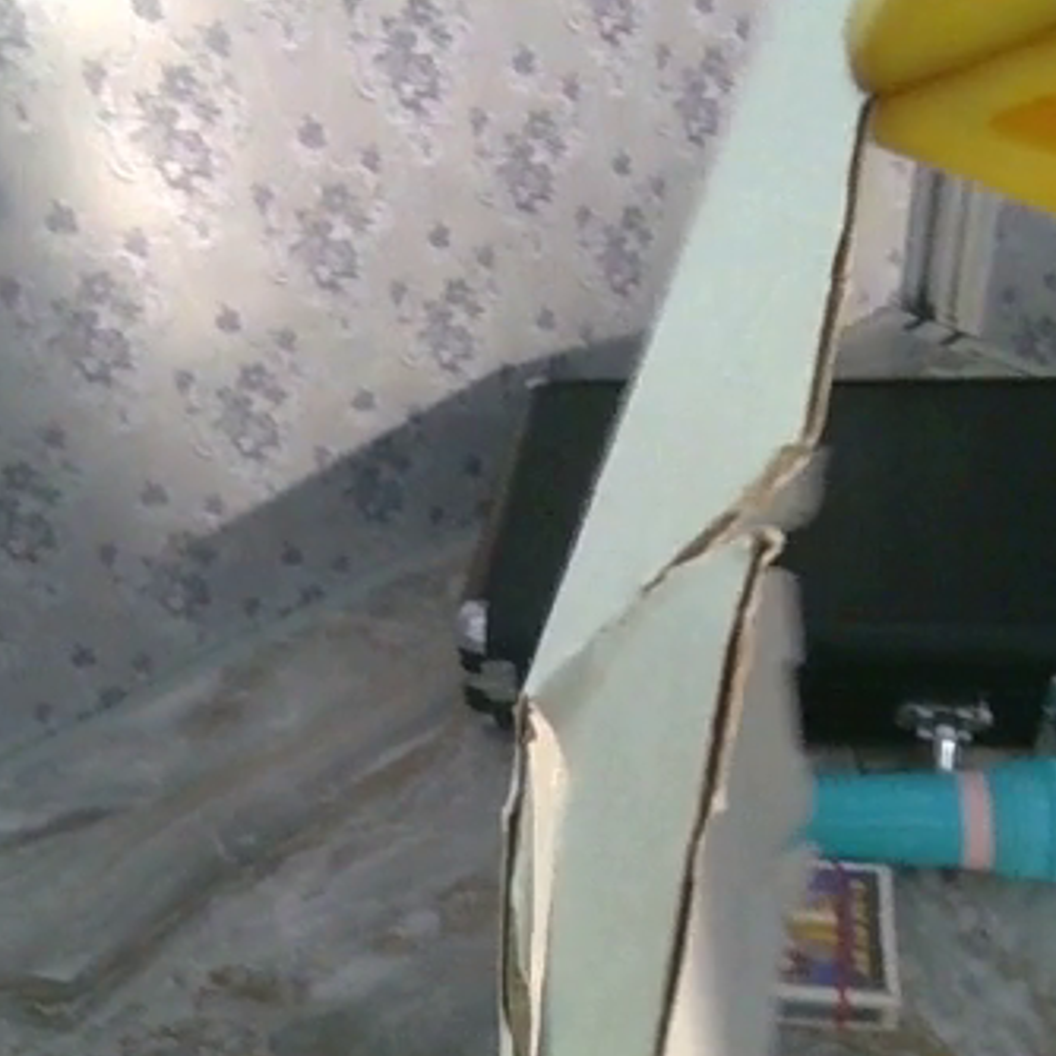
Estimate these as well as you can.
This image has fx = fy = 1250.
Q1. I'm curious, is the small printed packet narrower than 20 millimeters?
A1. no

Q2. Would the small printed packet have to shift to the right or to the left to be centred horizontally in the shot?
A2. left

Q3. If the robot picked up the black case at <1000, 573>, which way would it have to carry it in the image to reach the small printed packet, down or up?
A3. down

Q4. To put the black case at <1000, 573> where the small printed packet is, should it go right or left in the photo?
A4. left

